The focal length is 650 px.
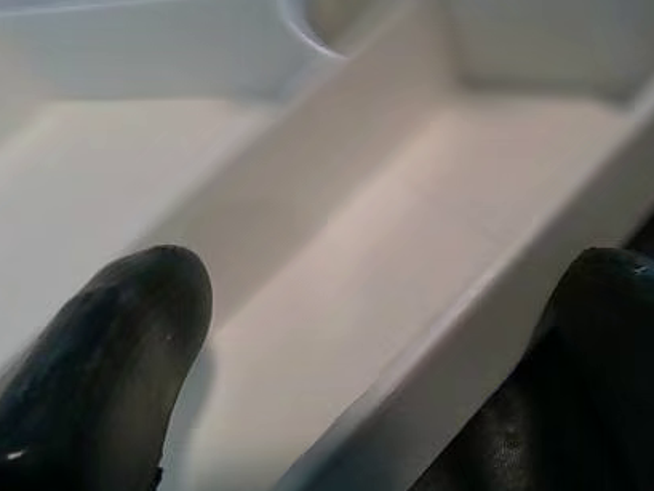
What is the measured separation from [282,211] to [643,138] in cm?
6.6

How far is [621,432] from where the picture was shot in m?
0.08

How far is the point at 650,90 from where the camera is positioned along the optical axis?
100 millimetres

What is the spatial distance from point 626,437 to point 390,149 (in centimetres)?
7.6

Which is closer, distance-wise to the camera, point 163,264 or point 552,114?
point 163,264

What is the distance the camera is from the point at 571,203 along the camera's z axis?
3.76 inches

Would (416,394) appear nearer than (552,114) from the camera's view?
Yes

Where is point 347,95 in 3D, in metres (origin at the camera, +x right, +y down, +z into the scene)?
(0.004, -0.030, 0.128)

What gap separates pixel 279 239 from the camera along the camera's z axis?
130 millimetres

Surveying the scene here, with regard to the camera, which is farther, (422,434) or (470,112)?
(470,112)

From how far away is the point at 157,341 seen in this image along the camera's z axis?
0.268ft

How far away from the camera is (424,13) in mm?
132

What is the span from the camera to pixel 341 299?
12.6cm

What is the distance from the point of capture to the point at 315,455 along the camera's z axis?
86 millimetres

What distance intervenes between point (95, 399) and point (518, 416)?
66 millimetres

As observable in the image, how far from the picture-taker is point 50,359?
6.6 centimetres

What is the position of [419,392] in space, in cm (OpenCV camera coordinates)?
(1.3, 2.0, 9.2)

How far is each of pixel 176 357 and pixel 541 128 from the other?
0.09 meters

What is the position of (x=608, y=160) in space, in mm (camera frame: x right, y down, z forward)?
(42, -13, 96)

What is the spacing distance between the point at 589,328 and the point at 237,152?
0.07 meters
